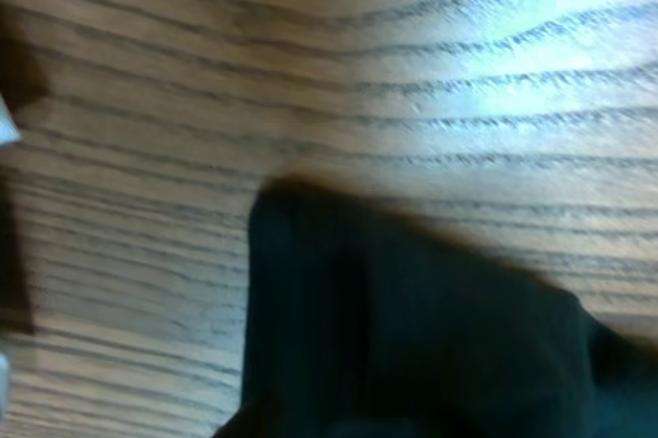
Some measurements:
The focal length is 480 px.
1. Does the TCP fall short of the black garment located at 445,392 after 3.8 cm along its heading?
no
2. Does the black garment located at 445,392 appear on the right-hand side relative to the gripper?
yes
